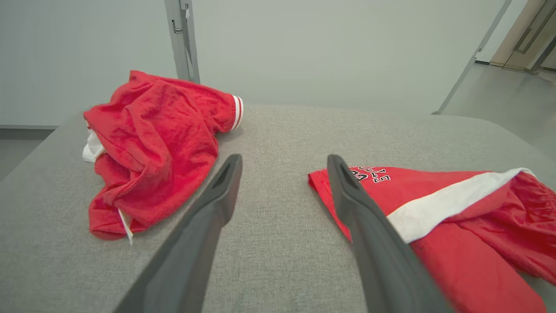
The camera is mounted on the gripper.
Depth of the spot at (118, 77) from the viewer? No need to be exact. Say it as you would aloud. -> Twenty-five inches
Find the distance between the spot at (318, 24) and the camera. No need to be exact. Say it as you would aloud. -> Twenty-three inches
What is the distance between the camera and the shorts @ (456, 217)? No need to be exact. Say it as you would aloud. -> Eight inches
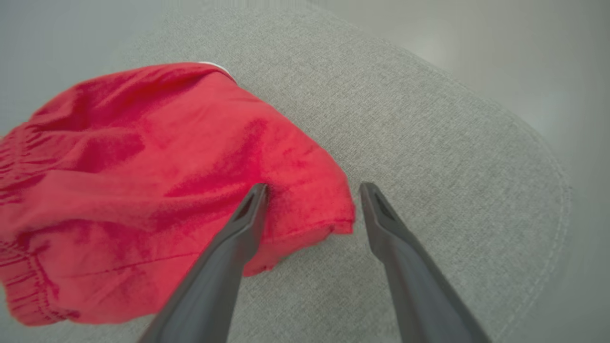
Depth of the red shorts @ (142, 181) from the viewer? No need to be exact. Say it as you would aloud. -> Five inches
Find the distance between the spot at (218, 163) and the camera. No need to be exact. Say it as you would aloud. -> Five inches
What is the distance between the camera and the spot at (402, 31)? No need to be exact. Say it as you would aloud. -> Six inches
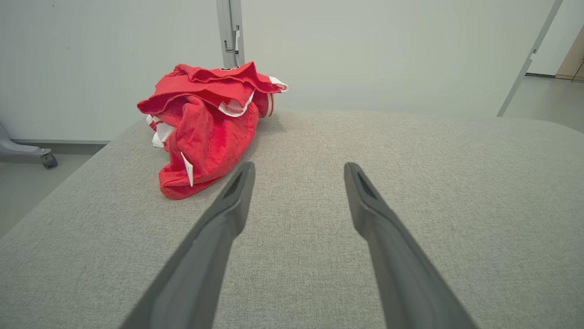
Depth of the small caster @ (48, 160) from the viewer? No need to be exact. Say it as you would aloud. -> Thirty-three inches
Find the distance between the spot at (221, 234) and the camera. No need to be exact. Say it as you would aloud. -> Three inches
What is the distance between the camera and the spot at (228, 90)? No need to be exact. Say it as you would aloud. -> Eleven inches
